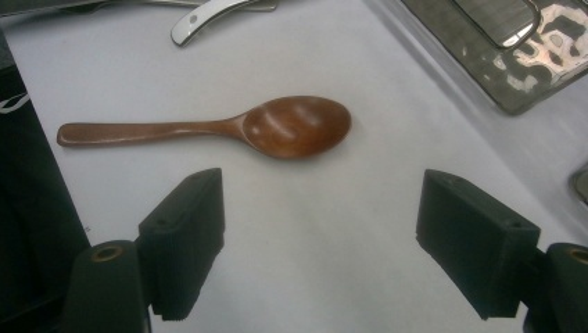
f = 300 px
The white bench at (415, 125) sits 20.0 cm from the camera.
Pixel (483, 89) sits 20.4 cm from the camera.
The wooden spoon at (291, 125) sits 17.8 cm from the camera.
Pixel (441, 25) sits 20.5 cm from the camera.
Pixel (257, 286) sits 17.1 cm from the camera.
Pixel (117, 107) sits 20.1 cm from the camera.
